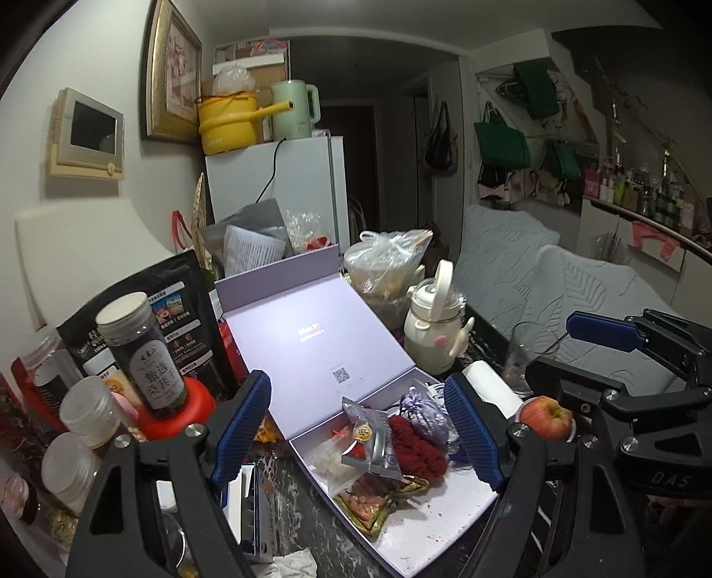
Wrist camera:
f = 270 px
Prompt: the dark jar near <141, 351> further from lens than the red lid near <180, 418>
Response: no

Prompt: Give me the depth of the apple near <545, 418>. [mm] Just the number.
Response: 260

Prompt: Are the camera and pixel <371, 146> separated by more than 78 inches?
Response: yes

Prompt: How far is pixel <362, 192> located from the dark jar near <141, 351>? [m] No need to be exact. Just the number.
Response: 3.87

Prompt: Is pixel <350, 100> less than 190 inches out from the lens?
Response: yes

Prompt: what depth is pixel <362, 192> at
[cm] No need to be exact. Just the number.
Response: 369

